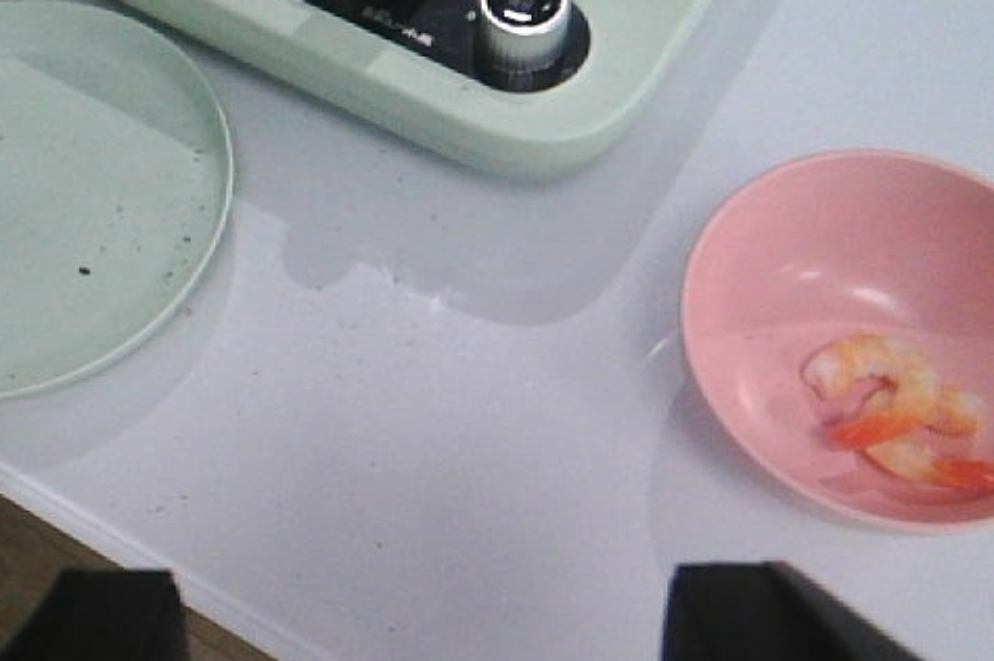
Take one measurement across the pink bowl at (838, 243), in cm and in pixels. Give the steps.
True size ≈ 12.6 cm
Edge pixels: (879, 151), (879, 521)
Apparent size = 521 - 151 = 370 px
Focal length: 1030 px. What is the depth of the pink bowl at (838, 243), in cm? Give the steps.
Depth = focal length * true size / apparent size = 1030 * 12.6 / 370 = 35.1 cm
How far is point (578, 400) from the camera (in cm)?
38.6
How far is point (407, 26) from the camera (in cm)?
38.3
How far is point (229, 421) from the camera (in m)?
0.384
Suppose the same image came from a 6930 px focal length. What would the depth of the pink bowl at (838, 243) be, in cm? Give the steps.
Depth = focal length * true size / apparent size = 6930 * 12.6 / 370 = 236.0 cm
